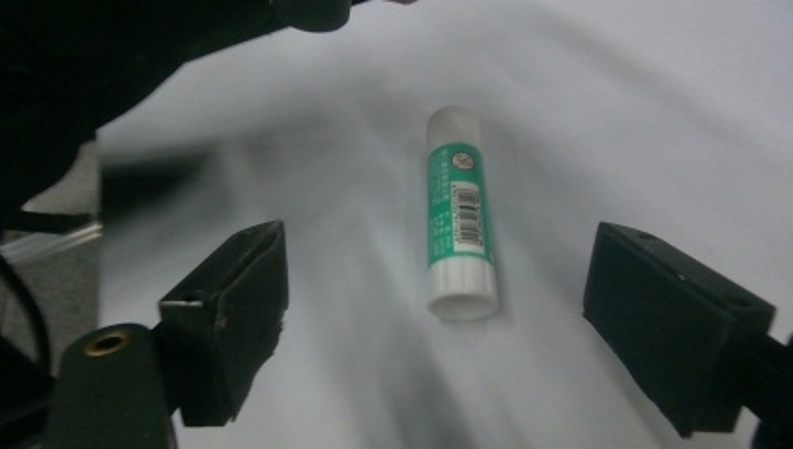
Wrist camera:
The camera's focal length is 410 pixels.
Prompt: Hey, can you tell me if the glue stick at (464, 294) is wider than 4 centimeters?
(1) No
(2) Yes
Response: 1

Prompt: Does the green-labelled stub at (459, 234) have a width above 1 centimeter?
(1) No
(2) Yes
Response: 2

